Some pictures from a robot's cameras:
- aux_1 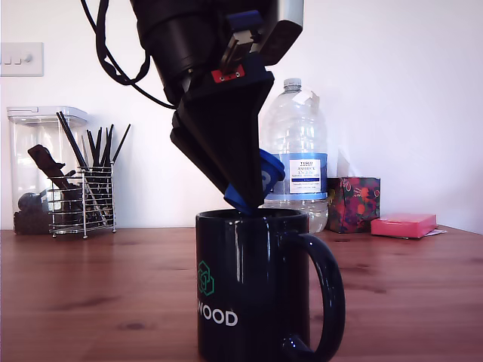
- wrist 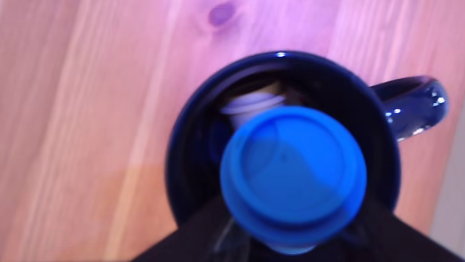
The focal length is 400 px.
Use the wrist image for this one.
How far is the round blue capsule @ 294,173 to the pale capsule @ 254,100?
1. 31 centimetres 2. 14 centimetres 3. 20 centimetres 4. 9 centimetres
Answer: 4
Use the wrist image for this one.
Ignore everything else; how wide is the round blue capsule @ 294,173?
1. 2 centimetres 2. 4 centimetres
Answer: 2
